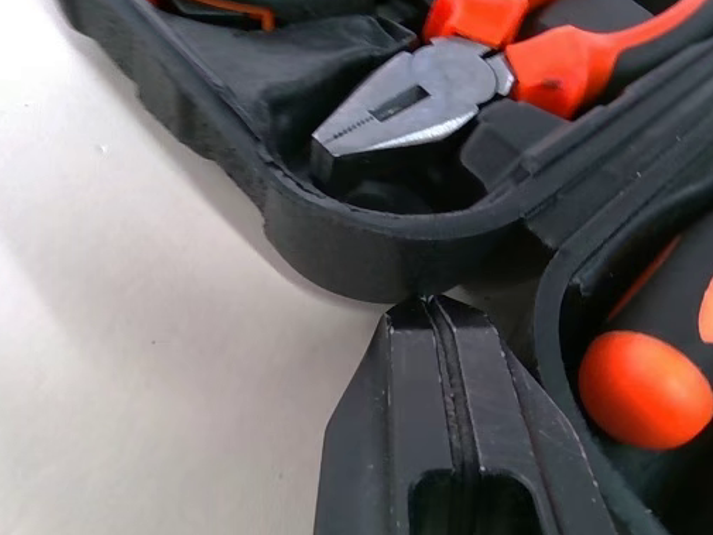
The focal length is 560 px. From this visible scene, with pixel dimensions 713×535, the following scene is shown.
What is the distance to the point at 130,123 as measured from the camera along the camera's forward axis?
12.2 cm

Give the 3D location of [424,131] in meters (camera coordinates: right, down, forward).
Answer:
(0.012, -0.024, 0.101)

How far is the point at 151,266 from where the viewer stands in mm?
106

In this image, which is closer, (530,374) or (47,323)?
(530,374)

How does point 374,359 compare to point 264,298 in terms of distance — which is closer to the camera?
point 374,359

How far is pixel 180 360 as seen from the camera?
0.318ft

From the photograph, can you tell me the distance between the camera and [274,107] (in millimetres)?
96

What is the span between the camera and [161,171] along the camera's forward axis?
0.117m

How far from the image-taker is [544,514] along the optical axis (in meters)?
0.053

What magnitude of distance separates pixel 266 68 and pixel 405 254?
45 millimetres

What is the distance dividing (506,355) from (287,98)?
0.189ft

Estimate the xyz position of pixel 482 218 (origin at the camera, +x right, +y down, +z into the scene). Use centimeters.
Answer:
(1.9, -0.8, 8.6)

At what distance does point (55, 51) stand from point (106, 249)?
5.4cm

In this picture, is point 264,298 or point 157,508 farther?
point 264,298

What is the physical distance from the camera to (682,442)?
3.32 inches

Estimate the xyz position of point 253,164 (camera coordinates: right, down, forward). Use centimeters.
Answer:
(-1.5, -1.5, 8.6)

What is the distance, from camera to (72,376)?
0.093 meters

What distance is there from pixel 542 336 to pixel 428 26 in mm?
77

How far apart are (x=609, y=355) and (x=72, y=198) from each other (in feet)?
0.333

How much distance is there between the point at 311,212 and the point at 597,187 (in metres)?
0.053

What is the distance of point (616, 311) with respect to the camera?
95 mm
